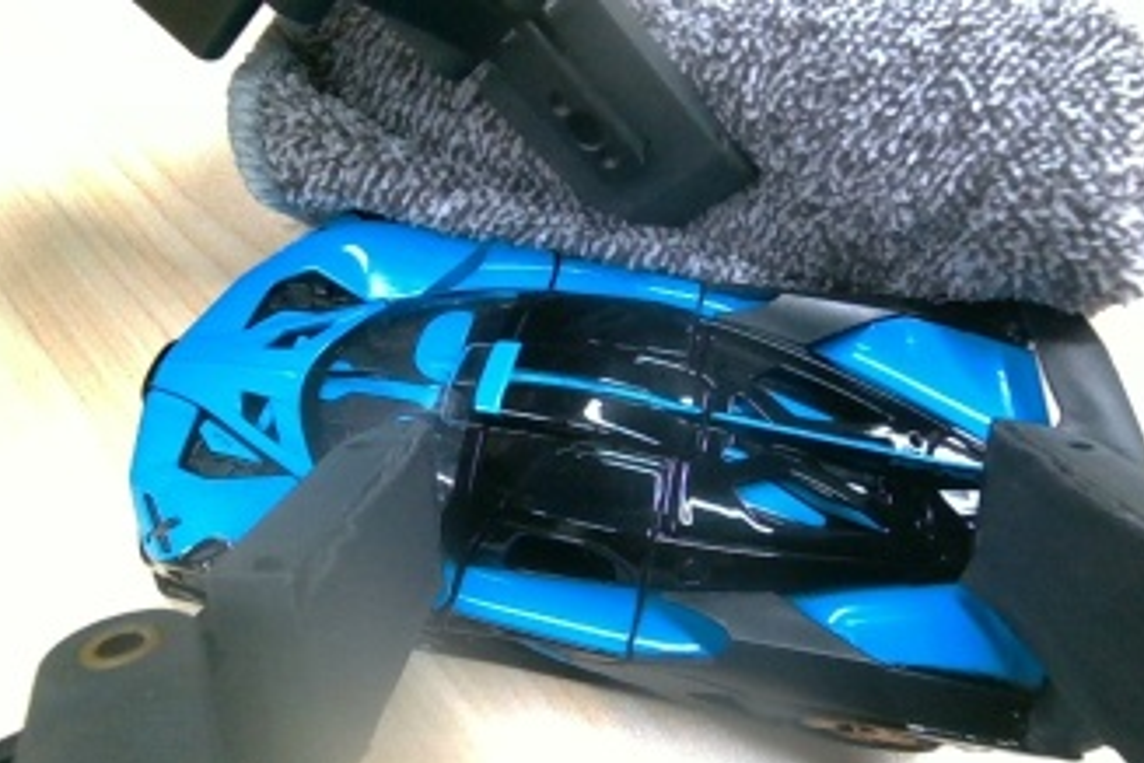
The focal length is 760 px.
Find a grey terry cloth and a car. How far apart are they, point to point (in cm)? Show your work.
Grey terry cloth: pixel (935, 117), depth ≈ 10.6 cm
Car: pixel (708, 460), depth ≈ 10.6 cm
Gap across the image ≈ 5.8 cm
Depth gap = 10.6 - 10.6 = 0.0 cm
Total distance = √(gap across the image² + depth gap²) = √(5.8² + 0.0²) = 5.8 cm
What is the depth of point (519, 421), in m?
0.108
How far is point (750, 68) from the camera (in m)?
0.109
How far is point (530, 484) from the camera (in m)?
0.106
